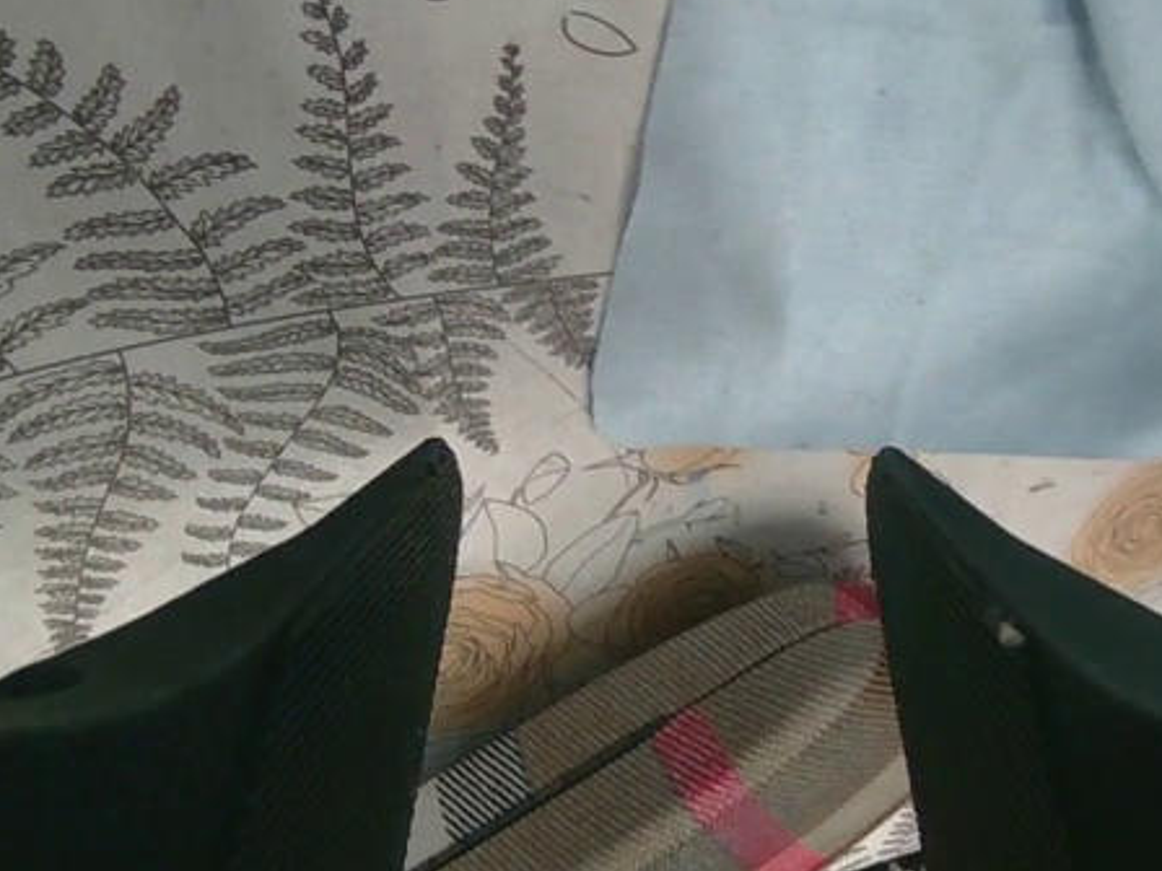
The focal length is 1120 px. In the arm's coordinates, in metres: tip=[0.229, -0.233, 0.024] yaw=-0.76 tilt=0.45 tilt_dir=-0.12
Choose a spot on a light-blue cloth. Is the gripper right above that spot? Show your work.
Light-blue cloth: at (1023, 221)
Going straight down, the gripper lands at: (621, 381)
Offset right in the image ≈ 0.065 m
Offset up in the image ≈ 0.015 m
Image right, in the arm's axes = (cos(yaw), sin(yaw)) = (cos(-0.76), sin(-0.76)) = (0.725, -0.689)
Image up, in the arm's axes = (-sin(yaw), cos(yaw)) = (0.689, 0.725)
Move = offset right × image right + offset up × image up = 0.065 × (0.725, -0.689) + 0.015 × (0.689, 0.725) = (0.057, -0.034) m
Target = tip + move = (0.229, -0.233) + (0.057, -0.034) = (0.286, -0.267) m
Distance to move = √(0.057² + (-0.034)²) = 0.066 m
Lined up (within 0.02 m)? 0.066 ≥ 0.02, so no
